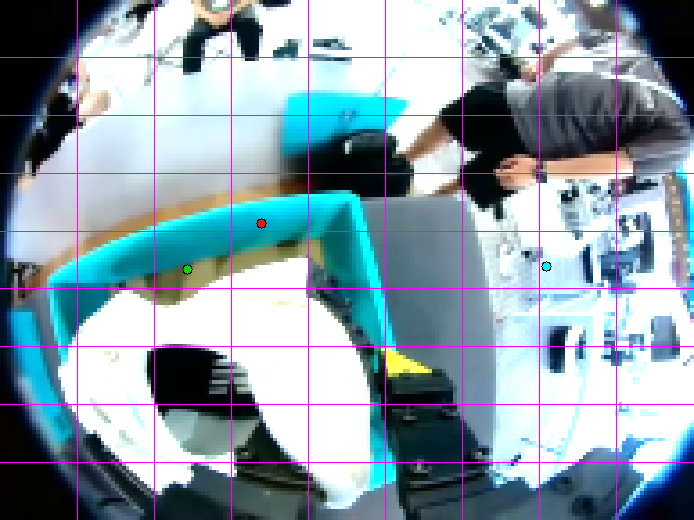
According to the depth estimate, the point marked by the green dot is 23.4 cm from the camera.
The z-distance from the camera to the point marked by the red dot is 19.4 cm.
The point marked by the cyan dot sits 191.4 cm from the camera.
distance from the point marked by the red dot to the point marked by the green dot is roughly 14.8 cm
